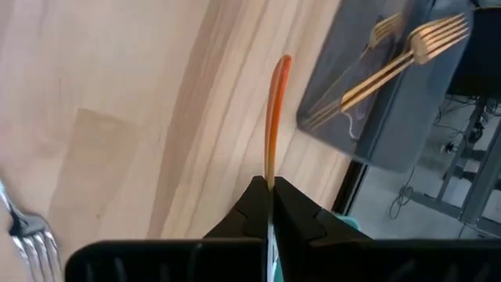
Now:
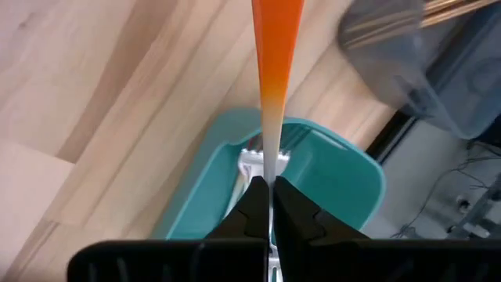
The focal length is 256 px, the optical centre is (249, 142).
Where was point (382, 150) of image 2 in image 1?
[355, 179]
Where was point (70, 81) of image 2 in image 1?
[133, 233]
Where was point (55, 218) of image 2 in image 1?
out of view
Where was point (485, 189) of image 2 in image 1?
[462, 133]
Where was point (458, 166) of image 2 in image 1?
[434, 121]
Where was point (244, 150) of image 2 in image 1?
hidden
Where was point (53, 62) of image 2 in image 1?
[121, 227]
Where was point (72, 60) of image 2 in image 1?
[132, 221]
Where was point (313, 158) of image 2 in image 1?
hidden
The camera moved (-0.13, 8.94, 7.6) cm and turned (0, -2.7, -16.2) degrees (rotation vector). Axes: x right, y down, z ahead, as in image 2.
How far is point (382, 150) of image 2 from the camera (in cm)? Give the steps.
In image 1: (355, 179)
Lens distortion: small
With the camera's turn undone = (355, 179) rotated by (0, 2.7, 16.2) degrees = (354, 210)
Shift in y = 210 − 150 = 60 px
Pixels from centre = 210 − 142 = 68 px
Depth = (focal length × move down − pixels from centre × move ahead) / shift = (256 × 8.94 − 68 × 7.6) / 60 = (2288.64 − 516.8) / 60 = 1771.84 / 60 = 29.5 cm
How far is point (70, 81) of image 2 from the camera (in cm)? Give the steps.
In image 1: (133, 233)
Lens distortion: small
With the camera's turn undone = (133, 233) rotated by (0, 2.7, 16.2) degrees = (127, 197)
Shift in y = 197 − 81 = 116 px
Pixels from centre = 197 − 142 = 55 px
Depth = (focal length × move down − pixels from centre × move ahead) / shift = (256 × 8.94 − 55 × 7.6) / 116 = (2288.64 − 418) / 116 = 1870.64 / 116 = 16.1 cm
